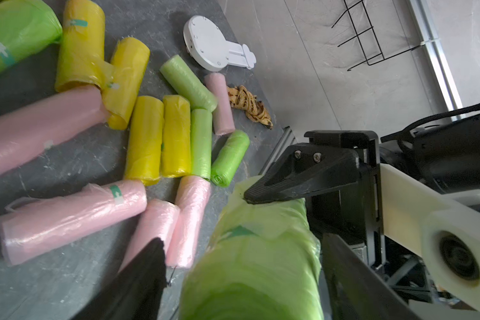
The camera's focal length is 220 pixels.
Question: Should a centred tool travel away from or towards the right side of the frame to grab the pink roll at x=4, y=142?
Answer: away from

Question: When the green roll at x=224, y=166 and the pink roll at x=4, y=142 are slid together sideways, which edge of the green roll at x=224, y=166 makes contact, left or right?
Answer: left

